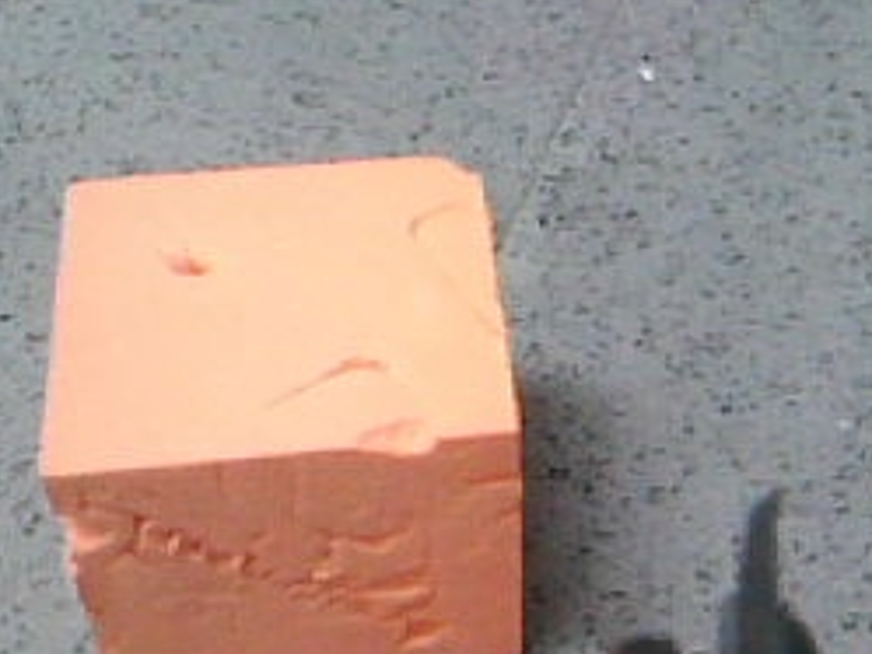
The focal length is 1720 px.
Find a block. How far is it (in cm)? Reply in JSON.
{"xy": [285, 421], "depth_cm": 23.5}
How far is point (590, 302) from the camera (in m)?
0.339
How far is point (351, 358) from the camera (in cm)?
24.4
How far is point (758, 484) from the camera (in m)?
0.308
